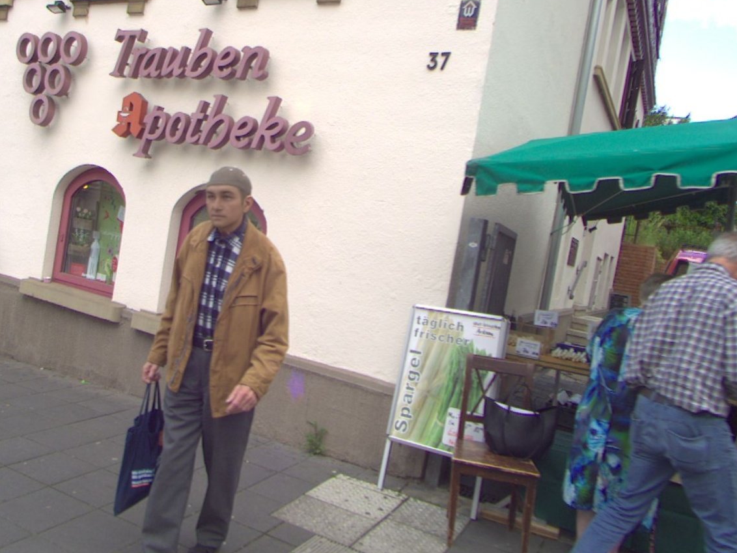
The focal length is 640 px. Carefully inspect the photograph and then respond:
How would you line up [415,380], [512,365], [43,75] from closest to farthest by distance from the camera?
[512,365] → [415,380] → [43,75]

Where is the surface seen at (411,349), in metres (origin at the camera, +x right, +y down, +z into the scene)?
(0.27, 0.47, 4.42)

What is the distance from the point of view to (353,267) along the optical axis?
188 inches

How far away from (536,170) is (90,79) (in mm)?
4545

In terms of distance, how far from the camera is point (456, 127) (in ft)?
14.8

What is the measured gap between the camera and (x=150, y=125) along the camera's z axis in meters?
5.39

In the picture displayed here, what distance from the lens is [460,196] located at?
4466mm

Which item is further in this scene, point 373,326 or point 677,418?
point 373,326

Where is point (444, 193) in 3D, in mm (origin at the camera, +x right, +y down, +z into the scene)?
(503, -550, 4513)

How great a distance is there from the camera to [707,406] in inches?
113

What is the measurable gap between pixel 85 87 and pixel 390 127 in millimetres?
3276

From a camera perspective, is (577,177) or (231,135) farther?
(231,135)

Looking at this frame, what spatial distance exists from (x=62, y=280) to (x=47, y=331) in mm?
526

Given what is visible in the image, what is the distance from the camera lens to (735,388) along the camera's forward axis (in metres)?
2.86

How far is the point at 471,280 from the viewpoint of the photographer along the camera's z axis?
4.38 meters

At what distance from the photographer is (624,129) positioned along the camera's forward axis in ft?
15.0

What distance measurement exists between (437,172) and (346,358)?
1446mm

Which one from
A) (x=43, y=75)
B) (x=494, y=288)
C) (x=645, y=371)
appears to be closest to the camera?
(x=645, y=371)

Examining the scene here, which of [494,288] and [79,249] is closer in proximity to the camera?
[494,288]

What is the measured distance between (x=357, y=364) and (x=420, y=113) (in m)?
1.79

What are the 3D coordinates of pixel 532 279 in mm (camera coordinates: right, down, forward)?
(1621, 22, 6816)

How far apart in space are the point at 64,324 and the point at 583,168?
15.9 ft

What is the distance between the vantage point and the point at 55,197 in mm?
6113
